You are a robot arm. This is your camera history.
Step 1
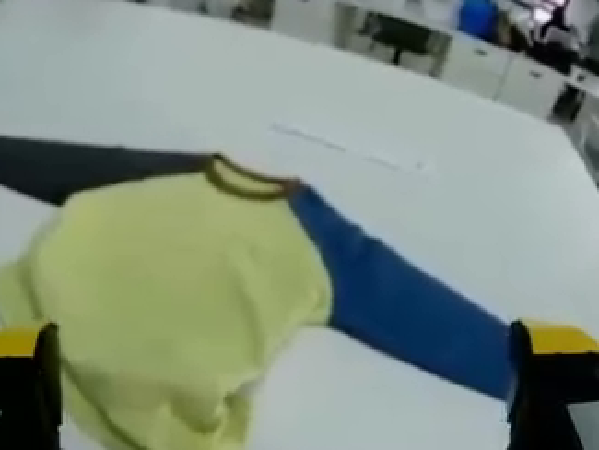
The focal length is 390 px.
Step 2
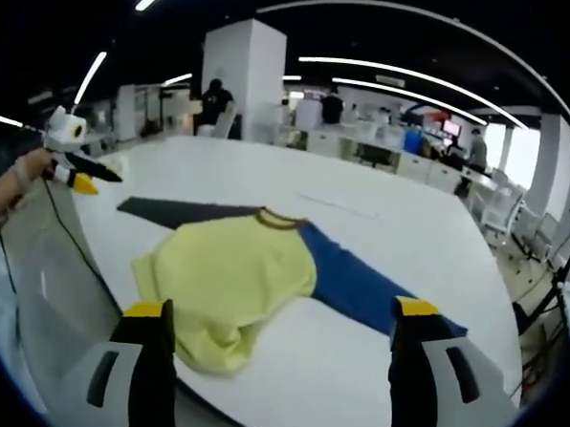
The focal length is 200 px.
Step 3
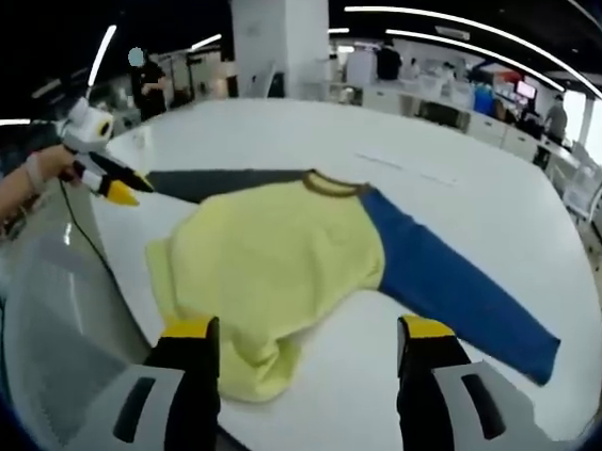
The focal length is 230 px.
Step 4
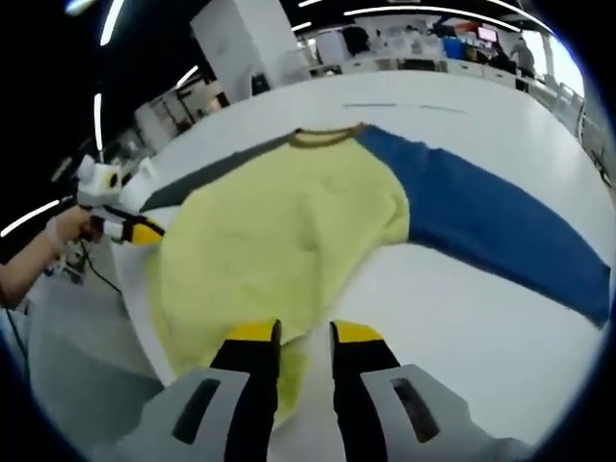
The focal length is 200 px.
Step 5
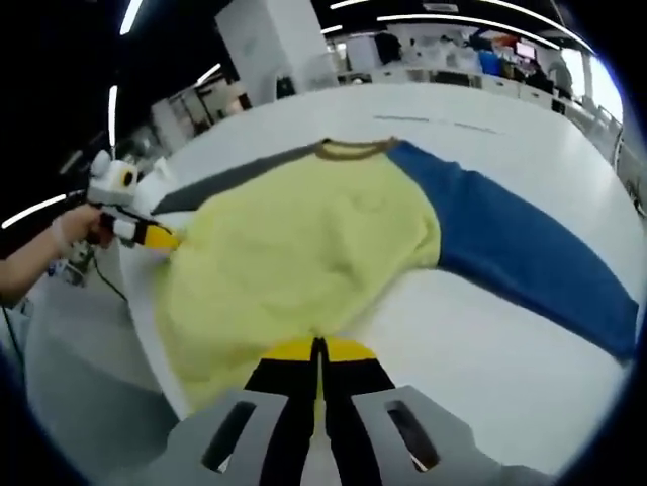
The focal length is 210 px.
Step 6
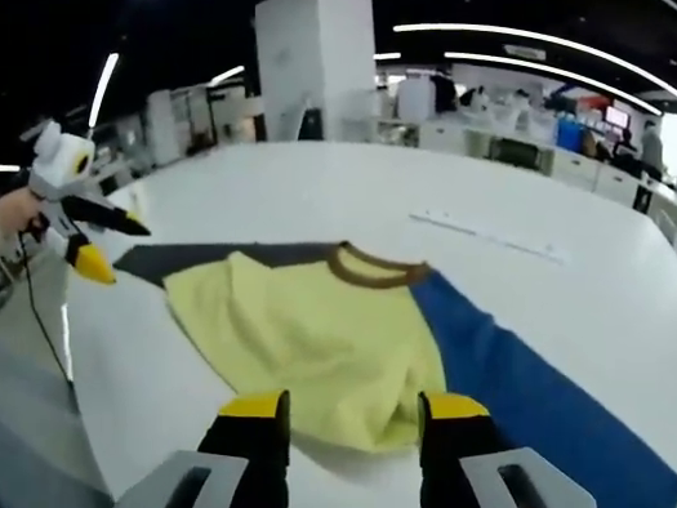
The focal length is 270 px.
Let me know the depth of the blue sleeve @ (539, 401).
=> 16.0 cm.
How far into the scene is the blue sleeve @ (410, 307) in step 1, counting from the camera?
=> 40.8 cm.
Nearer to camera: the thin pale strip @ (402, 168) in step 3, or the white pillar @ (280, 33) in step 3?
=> The thin pale strip.
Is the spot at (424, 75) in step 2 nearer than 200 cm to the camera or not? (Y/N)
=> N.
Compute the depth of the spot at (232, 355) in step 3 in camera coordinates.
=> 17.6 cm.
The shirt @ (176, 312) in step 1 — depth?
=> 34.4 cm.
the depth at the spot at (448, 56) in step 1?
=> 213.2 cm.
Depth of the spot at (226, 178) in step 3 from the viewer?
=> 47.6 cm.
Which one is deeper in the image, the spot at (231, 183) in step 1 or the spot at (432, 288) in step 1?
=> The spot at (231, 183) in step 1.
